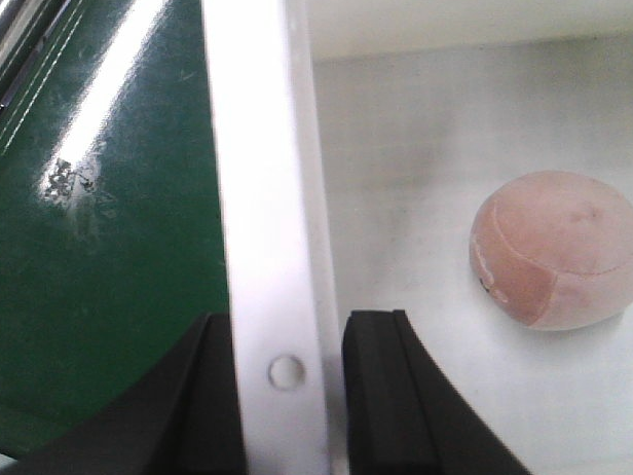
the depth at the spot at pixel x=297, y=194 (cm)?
The spot at pixel x=297, y=194 appears at a camera distance of 8.8 cm.
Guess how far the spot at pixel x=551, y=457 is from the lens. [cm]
As far as I can tell, the spot at pixel x=551, y=457 is 28.7 cm from the camera.
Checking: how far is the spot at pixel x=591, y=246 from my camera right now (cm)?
Relative to the camera, the spot at pixel x=591, y=246 sits at a depth of 22.2 cm.
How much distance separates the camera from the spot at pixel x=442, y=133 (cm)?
From the lens, the spot at pixel x=442, y=133 is about 30.7 cm away.
